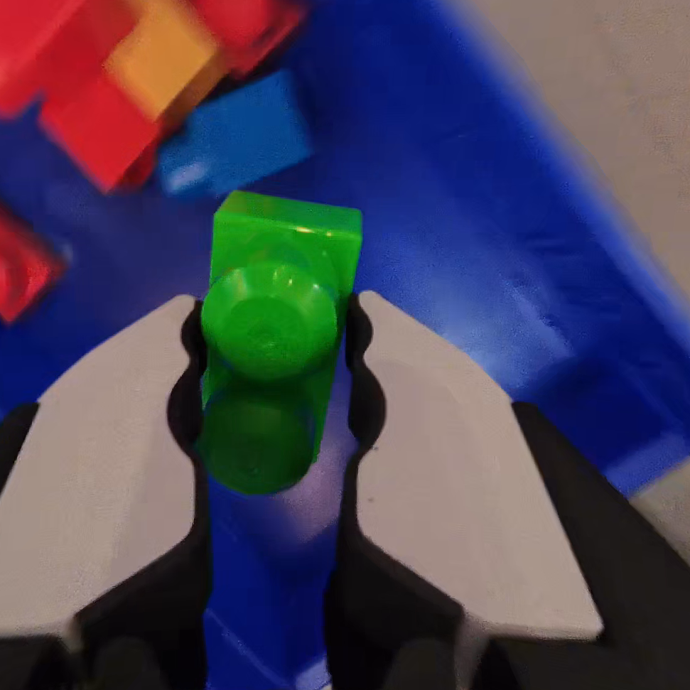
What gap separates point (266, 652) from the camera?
10.18 inches

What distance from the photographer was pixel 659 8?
8.93 inches

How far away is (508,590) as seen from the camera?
0.068 metres

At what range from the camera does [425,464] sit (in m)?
0.083

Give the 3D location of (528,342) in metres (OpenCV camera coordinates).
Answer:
(0.077, -0.001, 0.261)

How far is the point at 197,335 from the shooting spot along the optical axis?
4.65 inches

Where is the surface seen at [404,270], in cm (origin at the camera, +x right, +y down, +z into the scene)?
(2.3, -3.2, 25.2)

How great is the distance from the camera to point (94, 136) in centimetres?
20.3

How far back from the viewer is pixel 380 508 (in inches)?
2.99

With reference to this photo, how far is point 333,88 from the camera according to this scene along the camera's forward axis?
229mm

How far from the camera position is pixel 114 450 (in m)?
0.080
